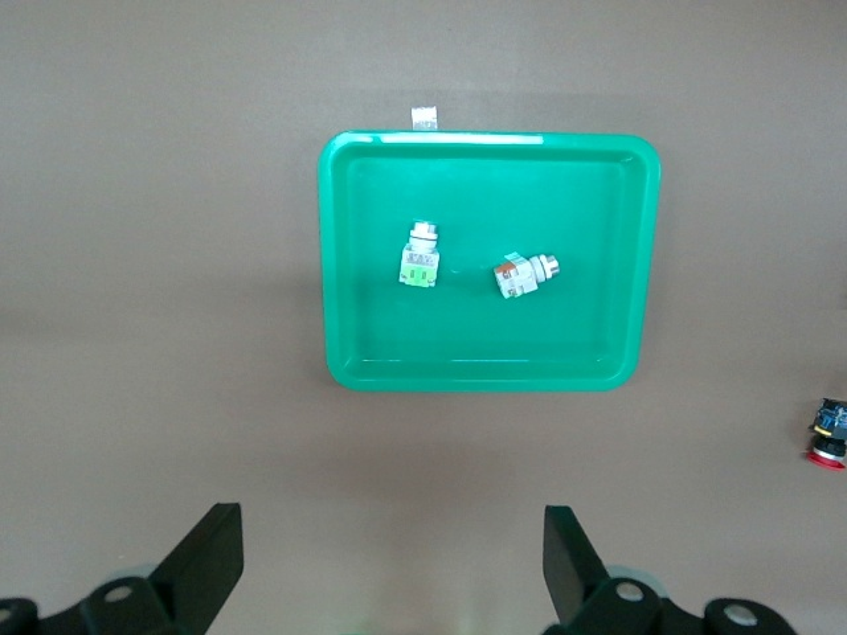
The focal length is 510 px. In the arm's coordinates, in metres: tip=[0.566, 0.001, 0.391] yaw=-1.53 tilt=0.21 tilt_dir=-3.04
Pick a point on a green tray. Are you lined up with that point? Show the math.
Green tray: at (572, 197)
Going straight down, the gripper lands at: (411, 279)
Error right in the image ≈ 0.167 m
Error up in the image ≈ 0.074 m
Image right, in the arm's axes = (cos(yaw), sin(yaw)) = (cos(-1.53), sin(-1.53)) = (0.041, -0.999)
Image up, in the arm's axes = (-sin(yaw), cos(yaw)) = (0.999, 0.041)
Move = error right × image right + error up × image up = 0.167 × (0.041, -0.999) + 0.074 × (0.999, 0.041) = (0.081, -0.164) m
Target = tip + move = (0.566, 0.001) + (0.081, -0.164) = (0.647, -0.163) m
Distance to move = √(0.081² + (-0.164)²) = 0.183 m
Lined up (within 0.02 m)? 0.183 ≥ 0.02, so no
